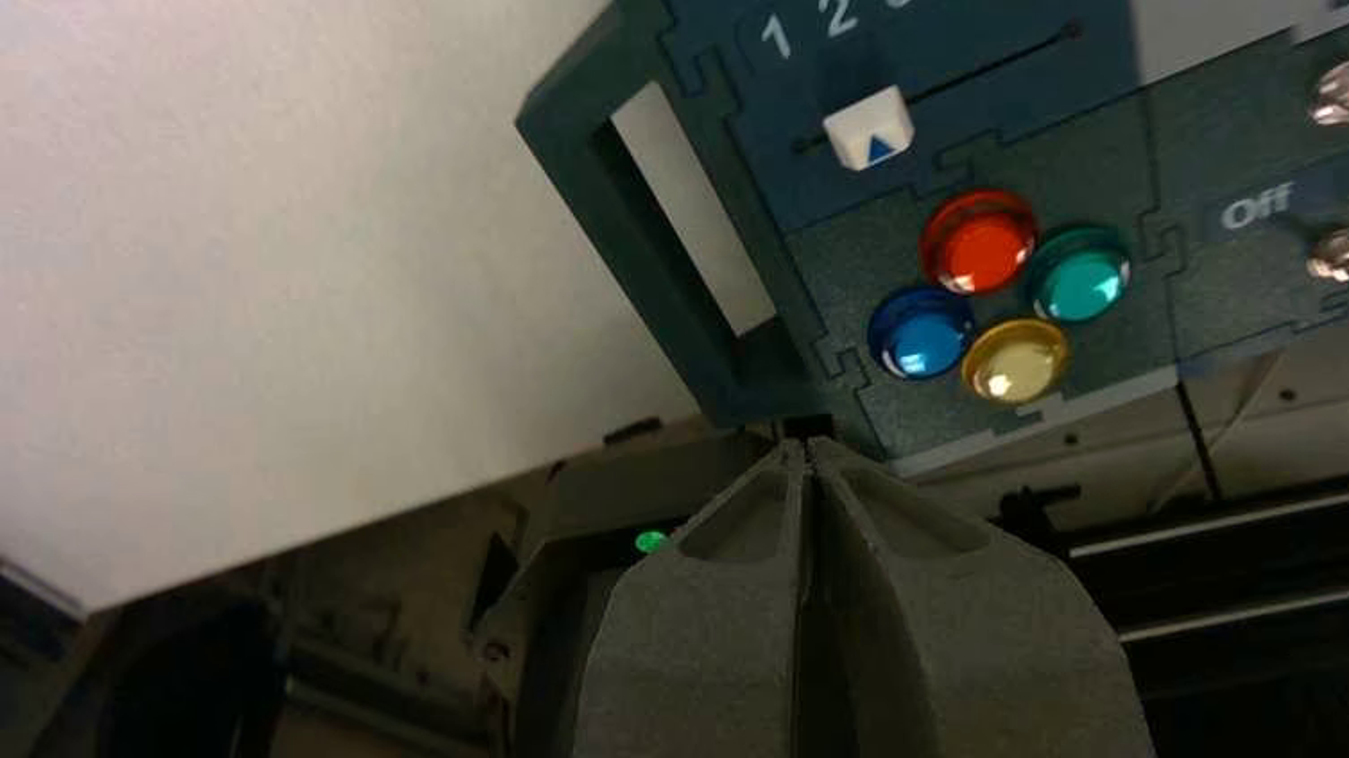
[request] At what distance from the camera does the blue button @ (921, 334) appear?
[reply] The blue button @ (921, 334) has a depth from the camera of 22.9 centimeters.
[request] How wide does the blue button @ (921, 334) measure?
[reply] Measured across, the blue button @ (921, 334) comes to 3.2 centimeters.
